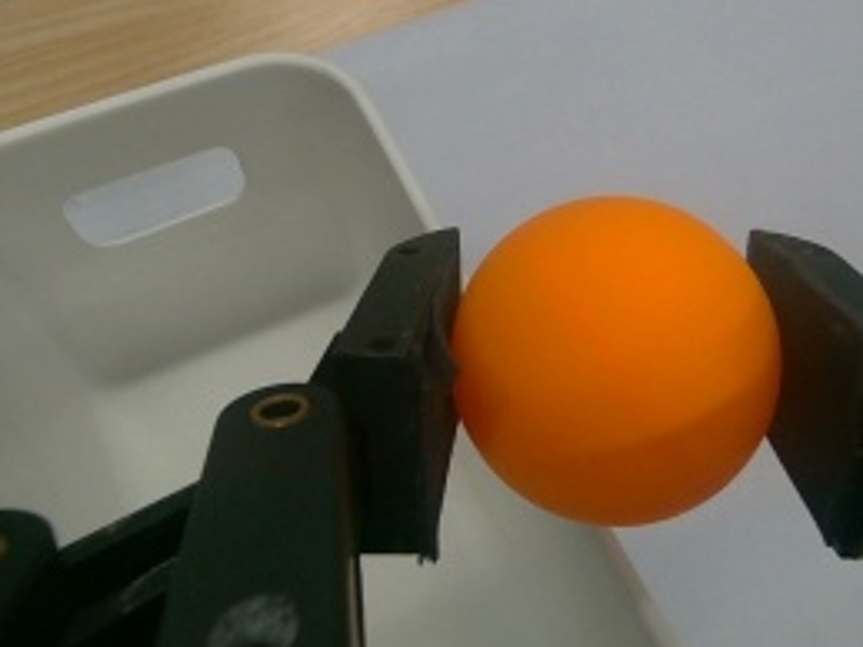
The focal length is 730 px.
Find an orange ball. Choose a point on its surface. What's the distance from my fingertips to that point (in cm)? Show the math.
Where the fingertips would meet: pixel (594, 293), depth ≈ 11.2 cm
Orange ball: pixel (614, 338), depth ≈ 8.4 cm
Ahead = object depth - fingertip depth = 8.4 - 11.2 = -2.8 cm
Right of the fingertips ≈ 0.0 cm
Down from the fingertips ≈ 0.5 cm
Straight-line distance = √(ahead² + right² + down²) = √((-2.8)² + 0.0² + 0.5²) = 2.8 cm
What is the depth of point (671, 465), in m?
0.084
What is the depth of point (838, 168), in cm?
29.2
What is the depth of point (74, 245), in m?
0.173
